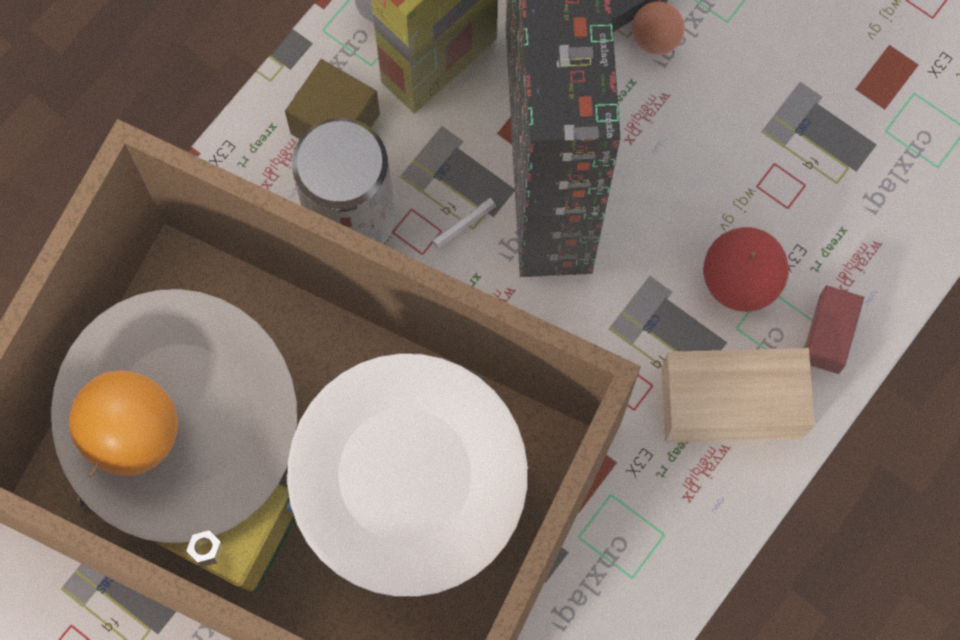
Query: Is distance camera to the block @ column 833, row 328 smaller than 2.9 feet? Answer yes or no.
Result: no
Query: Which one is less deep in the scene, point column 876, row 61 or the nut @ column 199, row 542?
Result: nut @ column 199, row 542
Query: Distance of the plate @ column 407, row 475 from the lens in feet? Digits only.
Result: 4.1
